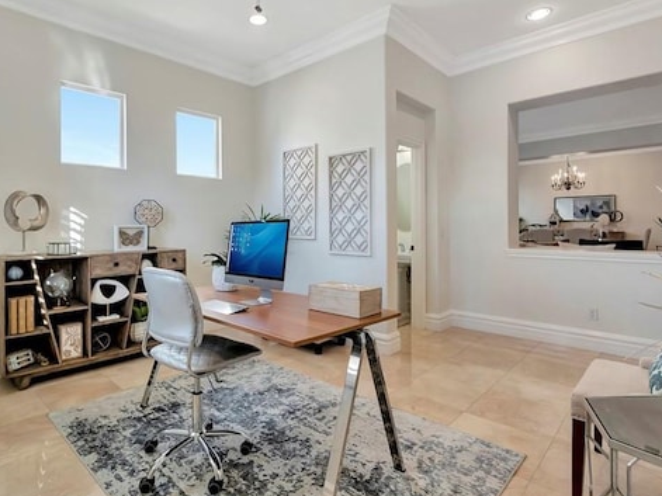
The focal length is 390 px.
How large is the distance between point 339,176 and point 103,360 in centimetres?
271

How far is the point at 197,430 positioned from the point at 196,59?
3733mm

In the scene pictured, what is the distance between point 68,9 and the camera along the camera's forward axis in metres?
3.03

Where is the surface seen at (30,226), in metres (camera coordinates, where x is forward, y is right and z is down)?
(2.83, -2.37, -0.17)

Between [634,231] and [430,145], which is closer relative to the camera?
[430,145]

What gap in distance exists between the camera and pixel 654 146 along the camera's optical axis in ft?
23.6

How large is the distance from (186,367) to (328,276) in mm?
2429

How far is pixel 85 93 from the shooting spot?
3.31 metres

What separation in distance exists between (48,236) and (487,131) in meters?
4.43

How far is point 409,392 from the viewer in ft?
9.48

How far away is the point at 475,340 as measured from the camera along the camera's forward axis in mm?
4190

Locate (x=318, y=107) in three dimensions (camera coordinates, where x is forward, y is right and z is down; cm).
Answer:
(410, -15, -150)

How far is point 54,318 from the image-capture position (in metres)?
2.97

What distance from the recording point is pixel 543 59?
406 cm

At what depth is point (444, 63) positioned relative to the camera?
4.45 meters

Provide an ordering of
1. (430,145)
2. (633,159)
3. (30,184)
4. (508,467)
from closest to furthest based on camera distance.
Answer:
(508,467) < (30,184) < (430,145) < (633,159)

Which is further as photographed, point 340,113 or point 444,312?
point 444,312

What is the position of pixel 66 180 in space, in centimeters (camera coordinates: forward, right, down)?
(313, -229, -58)

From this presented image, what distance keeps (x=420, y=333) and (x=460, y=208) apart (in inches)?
58.7

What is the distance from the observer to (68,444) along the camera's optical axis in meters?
2.02

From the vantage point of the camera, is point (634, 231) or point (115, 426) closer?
point (115, 426)

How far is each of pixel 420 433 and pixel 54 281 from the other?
279 centimetres

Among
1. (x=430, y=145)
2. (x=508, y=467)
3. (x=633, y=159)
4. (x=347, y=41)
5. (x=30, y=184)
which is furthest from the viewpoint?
(x=633, y=159)
